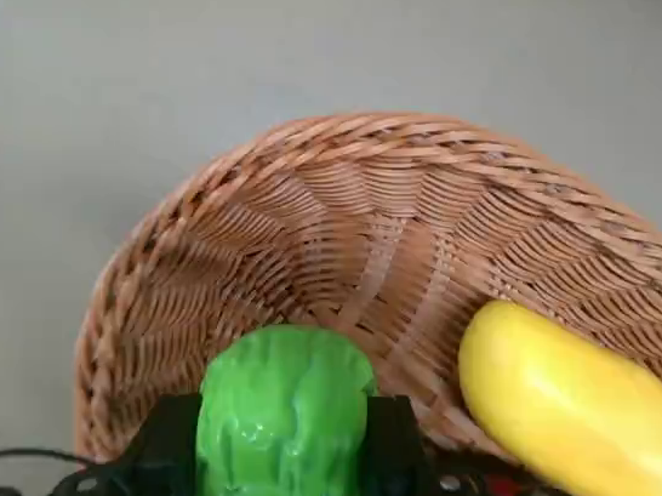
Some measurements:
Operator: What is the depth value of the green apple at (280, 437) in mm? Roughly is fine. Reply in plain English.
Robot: Maybe 108 mm.
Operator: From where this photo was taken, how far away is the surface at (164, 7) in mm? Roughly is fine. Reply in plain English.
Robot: I'd estimate 230 mm.
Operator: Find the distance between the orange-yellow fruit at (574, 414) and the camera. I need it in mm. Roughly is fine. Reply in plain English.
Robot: The depth is 185 mm.
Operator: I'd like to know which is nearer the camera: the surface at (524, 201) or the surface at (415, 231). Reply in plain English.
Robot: It's the surface at (524, 201).
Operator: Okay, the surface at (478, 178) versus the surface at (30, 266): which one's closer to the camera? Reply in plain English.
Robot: The surface at (478, 178) is closer.
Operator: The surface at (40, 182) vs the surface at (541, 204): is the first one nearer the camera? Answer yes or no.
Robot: no
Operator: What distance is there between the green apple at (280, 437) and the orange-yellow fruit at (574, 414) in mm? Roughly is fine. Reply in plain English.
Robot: That's roughly 134 mm.
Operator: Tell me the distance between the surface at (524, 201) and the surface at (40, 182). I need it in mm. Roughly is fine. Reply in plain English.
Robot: Just about 229 mm.
